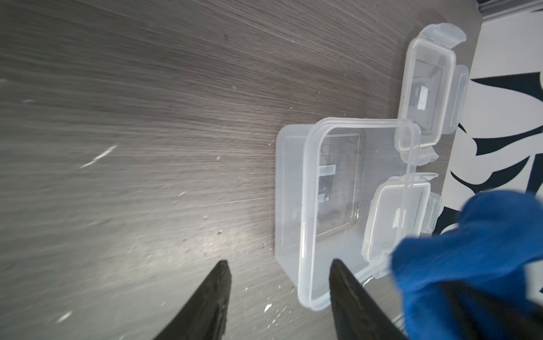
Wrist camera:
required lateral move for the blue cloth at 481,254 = right
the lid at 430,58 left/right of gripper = right
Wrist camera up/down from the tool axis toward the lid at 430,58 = up
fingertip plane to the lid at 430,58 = 326 millimeters
